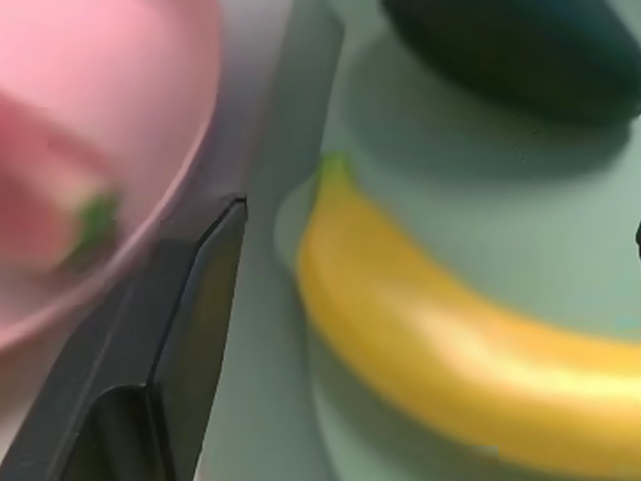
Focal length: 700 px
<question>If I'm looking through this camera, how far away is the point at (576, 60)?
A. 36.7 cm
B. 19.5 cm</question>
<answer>B.</answer>
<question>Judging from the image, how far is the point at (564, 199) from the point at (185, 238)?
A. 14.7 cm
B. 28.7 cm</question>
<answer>A.</answer>
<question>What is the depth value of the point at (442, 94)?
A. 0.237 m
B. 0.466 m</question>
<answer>A.</answer>
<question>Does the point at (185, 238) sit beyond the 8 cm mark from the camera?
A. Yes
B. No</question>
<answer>A.</answer>
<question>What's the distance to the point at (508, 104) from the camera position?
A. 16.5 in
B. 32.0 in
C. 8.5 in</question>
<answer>C.</answer>
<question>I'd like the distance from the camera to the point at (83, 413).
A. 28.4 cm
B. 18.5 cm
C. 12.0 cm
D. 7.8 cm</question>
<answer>D.</answer>
